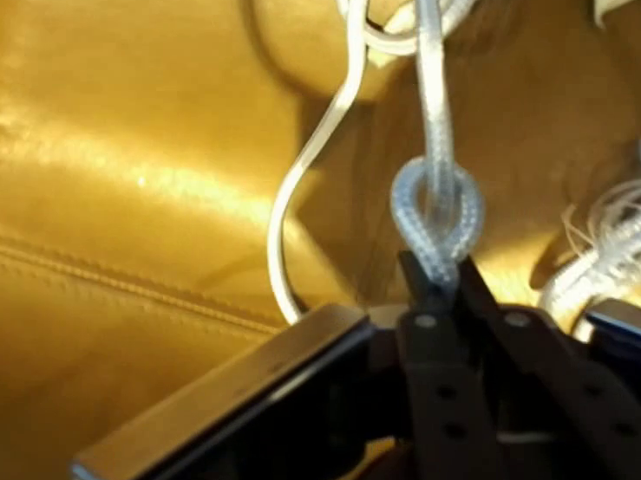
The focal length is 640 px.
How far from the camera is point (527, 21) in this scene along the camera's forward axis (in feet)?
0.77

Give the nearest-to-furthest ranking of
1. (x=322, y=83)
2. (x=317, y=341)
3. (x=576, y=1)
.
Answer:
(x=317, y=341) < (x=576, y=1) < (x=322, y=83)

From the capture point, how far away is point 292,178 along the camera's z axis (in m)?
0.28

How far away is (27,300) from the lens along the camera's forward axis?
27.7cm

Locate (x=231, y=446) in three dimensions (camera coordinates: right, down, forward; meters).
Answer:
(-0.014, 0.031, 0.097)

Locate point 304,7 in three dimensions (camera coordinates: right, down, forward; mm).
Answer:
(-6, -92, 250)

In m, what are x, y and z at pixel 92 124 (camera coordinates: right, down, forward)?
(-0.100, -0.051, 0.279)

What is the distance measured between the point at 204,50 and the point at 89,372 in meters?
0.14

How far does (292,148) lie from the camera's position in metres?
0.28

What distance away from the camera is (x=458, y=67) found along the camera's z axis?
0.25m

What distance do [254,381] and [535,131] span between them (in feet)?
0.61

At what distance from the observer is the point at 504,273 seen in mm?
279

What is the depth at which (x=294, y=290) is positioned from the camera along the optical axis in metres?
0.30

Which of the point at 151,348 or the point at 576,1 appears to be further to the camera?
the point at 151,348

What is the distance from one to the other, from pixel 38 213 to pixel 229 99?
100 millimetres

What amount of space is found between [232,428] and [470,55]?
19.2cm

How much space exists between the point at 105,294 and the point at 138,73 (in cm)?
9.9

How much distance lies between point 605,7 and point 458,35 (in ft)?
0.17

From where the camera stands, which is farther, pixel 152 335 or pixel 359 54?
pixel 152 335

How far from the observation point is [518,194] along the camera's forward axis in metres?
0.26

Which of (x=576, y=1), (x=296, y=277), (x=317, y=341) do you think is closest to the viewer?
(x=317, y=341)

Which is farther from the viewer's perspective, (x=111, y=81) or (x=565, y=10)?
(x=111, y=81)

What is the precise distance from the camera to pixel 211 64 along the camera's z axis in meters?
0.27
